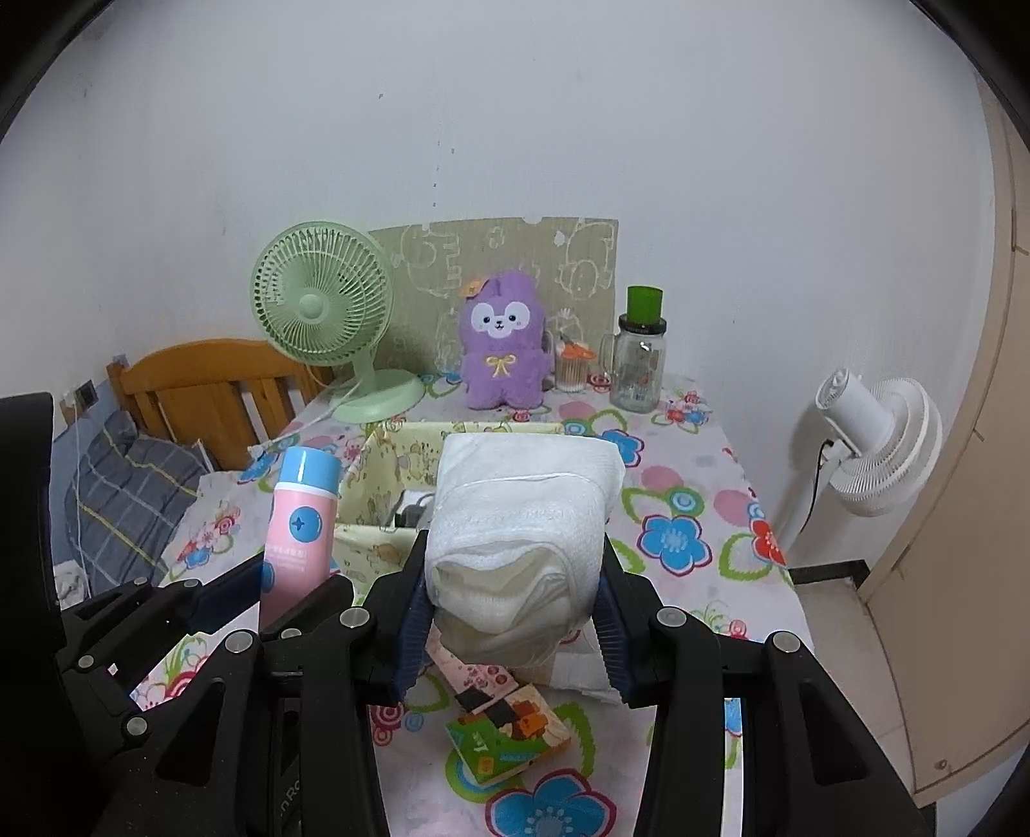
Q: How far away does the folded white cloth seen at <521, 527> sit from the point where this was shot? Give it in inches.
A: 3.8
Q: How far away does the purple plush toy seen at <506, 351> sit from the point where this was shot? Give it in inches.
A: 23.0
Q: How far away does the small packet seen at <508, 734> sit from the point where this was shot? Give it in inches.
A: 8.3
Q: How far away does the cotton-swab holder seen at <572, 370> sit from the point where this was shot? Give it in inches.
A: 25.0
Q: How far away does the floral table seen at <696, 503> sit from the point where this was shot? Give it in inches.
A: 16.6
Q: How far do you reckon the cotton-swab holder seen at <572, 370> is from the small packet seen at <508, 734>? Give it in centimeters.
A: 53.5
